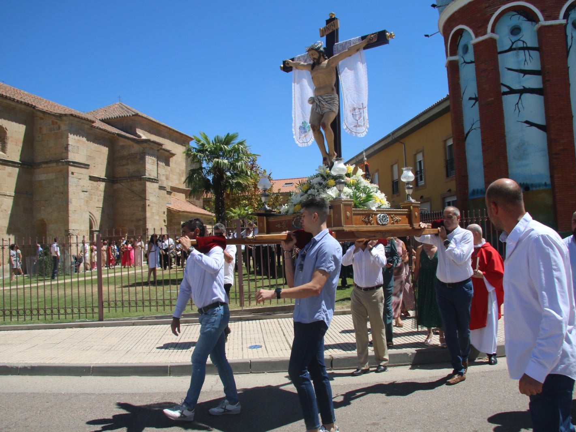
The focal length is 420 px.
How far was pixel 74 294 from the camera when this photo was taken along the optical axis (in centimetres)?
1470

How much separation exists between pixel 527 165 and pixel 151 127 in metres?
29.7

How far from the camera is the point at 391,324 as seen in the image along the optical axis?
6.80 metres

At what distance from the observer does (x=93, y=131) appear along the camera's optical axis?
93.9ft

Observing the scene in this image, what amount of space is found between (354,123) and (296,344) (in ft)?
12.8

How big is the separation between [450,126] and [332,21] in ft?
54.6

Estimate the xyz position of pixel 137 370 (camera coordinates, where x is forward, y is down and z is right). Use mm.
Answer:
(6059, 2226, -2177)

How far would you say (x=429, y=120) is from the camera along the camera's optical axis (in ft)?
76.4

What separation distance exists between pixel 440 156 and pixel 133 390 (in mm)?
20546

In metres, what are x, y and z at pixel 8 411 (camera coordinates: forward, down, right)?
(4.60, 2.16, -3.08)

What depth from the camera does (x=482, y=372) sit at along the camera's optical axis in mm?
5497

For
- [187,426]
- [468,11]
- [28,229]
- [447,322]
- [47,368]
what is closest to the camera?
[187,426]

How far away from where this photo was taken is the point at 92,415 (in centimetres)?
448

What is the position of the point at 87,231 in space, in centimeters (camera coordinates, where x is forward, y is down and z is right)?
(2645, 99, -1268)

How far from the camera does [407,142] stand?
26481mm

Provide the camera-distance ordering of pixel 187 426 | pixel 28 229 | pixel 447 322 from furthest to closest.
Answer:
1. pixel 28 229
2. pixel 447 322
3. pixel 187 426

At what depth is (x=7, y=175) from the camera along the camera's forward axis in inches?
959

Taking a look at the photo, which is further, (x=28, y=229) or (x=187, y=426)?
(x=28, y=229)

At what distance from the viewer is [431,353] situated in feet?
20.4

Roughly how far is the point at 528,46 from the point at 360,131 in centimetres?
1446

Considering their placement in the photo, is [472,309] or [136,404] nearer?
[136,404]

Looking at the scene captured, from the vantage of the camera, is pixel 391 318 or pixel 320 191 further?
pixel 391 318

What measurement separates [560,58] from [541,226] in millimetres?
17740
